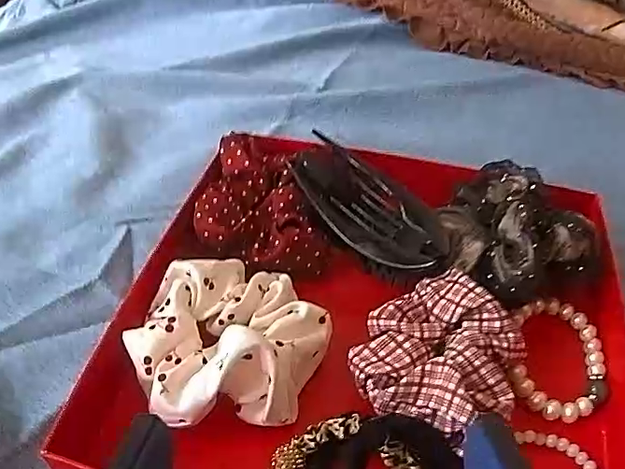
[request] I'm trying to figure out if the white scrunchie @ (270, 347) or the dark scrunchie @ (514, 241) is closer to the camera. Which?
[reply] I'd say the white scrunchie.
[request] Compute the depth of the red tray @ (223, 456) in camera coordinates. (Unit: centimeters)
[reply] Roughly 22.9 centimeters from the viewpoint.
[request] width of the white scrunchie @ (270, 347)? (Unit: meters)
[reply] Close to 0.090 meters.
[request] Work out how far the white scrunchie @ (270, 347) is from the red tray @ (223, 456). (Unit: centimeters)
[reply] ~5.1 centimeters
